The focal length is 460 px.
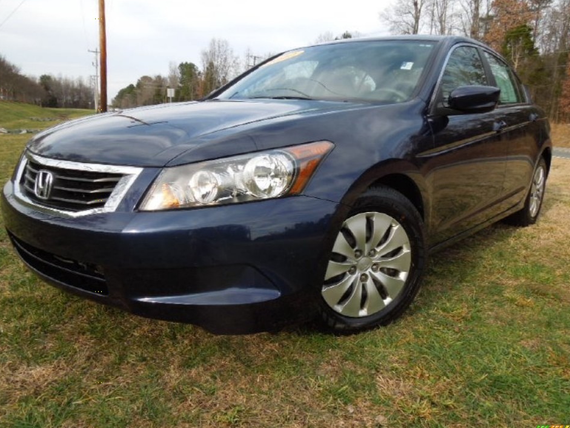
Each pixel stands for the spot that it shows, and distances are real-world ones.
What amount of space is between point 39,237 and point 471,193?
2339 mm

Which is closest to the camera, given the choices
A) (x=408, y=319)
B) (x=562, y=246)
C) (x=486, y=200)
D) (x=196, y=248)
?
(x=196, y=248)

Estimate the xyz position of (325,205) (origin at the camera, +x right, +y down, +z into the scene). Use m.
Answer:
(0.16, -0.03, 1.78)

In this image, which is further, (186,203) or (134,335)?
(134,335)

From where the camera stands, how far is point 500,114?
3205 millimetres

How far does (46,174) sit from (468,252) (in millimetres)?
2854

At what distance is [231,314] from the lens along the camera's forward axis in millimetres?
1664

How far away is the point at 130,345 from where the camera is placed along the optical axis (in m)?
2.02

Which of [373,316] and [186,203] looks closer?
[186,203]

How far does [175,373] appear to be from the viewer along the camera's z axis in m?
1.83

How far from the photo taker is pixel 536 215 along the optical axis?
443cm

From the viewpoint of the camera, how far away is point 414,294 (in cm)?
232

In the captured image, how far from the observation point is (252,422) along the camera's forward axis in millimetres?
1578

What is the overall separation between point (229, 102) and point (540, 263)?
2.41m

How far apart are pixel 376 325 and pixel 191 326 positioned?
0.88m

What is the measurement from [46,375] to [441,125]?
7.19 ft

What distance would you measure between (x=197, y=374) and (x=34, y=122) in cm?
4695

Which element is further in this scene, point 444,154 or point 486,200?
point 486,200

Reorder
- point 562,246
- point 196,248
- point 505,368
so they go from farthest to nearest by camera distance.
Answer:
1. point 562,246
2. point 505,368
3. point 196,248

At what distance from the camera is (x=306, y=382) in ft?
5.86

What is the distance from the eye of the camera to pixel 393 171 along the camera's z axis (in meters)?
2.11

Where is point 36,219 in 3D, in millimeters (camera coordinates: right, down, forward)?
(-992, 21, 1836)

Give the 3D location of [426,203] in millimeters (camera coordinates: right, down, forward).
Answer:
(729, -54, 2376)
